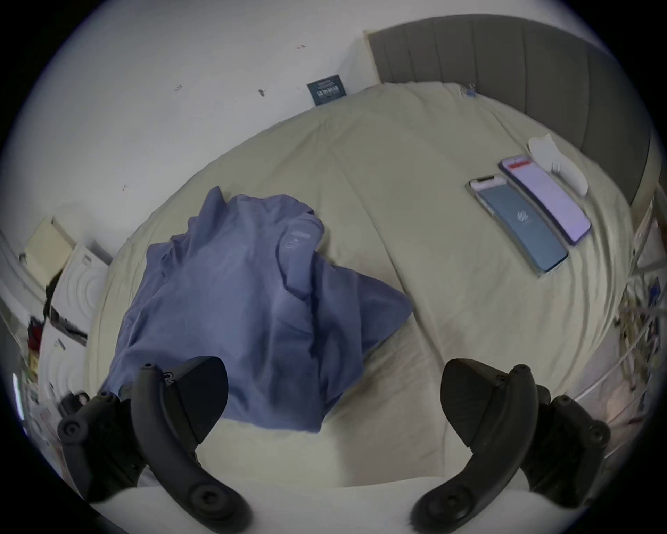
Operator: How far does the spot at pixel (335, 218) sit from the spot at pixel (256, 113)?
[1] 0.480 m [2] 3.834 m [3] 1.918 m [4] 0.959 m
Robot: [4]
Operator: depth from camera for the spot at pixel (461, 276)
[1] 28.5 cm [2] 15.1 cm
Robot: [2]
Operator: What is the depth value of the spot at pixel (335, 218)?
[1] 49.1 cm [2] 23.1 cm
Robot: [2]
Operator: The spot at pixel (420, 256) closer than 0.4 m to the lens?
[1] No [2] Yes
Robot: [2]
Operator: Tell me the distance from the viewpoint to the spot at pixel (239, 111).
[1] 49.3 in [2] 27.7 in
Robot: [2]
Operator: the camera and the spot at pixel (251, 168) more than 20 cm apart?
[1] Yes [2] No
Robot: [1]
